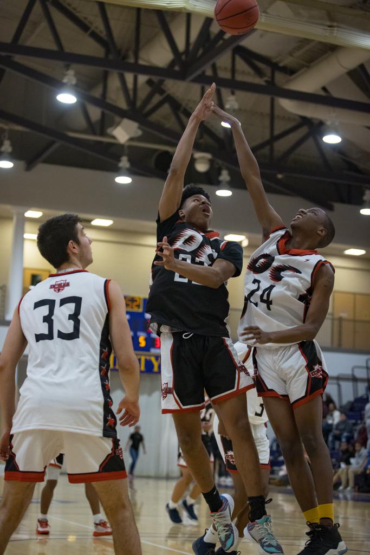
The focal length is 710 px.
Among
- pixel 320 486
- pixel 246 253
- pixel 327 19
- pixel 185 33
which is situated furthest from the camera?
pixel 246 253

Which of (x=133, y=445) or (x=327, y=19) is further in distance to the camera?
(x=133, y=445)

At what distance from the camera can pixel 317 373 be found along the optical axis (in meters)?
4.32

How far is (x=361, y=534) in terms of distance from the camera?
7.00 meters

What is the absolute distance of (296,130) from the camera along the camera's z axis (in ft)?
71.4

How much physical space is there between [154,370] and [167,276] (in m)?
18.5

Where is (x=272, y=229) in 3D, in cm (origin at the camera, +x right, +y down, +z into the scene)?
(61, -34, 500)

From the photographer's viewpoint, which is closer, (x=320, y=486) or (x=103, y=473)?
(x=103, y=473)

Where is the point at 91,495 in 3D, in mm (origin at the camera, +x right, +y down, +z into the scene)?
(-909, 2121, 6914)

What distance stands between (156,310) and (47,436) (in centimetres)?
139

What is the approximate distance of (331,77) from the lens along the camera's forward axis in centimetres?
1728

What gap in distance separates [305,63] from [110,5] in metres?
5.34

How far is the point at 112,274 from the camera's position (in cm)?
2619

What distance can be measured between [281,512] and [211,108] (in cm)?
683

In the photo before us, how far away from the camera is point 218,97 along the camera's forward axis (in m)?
19.2

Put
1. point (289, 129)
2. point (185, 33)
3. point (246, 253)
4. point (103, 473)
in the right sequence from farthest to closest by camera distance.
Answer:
point (246, 253)
point (289, 129)
point (185, 33)
point (103, 473)

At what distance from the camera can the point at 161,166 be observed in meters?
24.8

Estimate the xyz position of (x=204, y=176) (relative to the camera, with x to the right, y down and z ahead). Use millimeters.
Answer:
(716, -3712, 26047)

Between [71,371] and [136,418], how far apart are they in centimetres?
43

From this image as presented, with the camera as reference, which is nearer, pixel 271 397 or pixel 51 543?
pixel 271 397

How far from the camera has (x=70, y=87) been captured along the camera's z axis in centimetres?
1695

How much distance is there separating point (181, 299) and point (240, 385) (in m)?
0.66

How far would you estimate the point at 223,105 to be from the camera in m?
19.8
